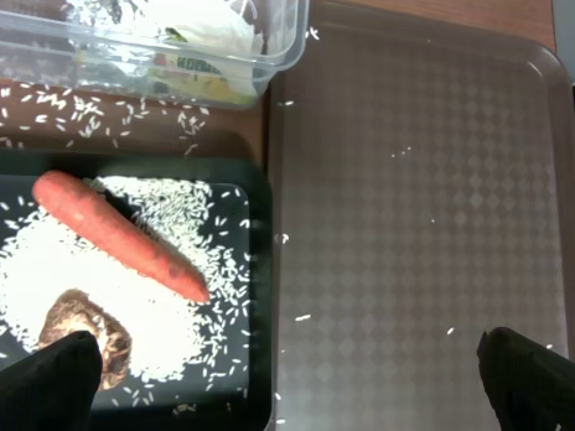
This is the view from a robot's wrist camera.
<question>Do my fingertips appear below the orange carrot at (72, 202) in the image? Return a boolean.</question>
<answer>True.</answer>
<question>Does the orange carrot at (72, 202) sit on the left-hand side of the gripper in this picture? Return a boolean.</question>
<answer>true</answer>
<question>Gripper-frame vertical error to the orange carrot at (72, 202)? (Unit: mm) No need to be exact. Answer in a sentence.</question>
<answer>The up/down offset of the orange carrot at (72, 202) from the tool axis, in the tool frame, is 36 millimeters down.</answer>
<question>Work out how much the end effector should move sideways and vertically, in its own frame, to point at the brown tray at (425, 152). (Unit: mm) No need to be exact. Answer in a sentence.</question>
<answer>Aligning the claw with the brown tray at (425, 152) in the gripper's own frame takes 118 millimeters right and 40 millimeters down.</answer>
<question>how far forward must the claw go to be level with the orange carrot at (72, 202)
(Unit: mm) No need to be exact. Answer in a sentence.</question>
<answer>The remaining forward travel before the fingers are even with the orange carrot at (72, 202) is 158 millimeters.</answer>
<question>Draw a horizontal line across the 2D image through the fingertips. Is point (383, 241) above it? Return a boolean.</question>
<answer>True.</answer>
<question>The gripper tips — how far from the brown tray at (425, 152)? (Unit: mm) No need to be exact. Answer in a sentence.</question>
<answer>Right now, the brown tray at (425, 152) is 297 millimeters from the gripper tips.</answer>
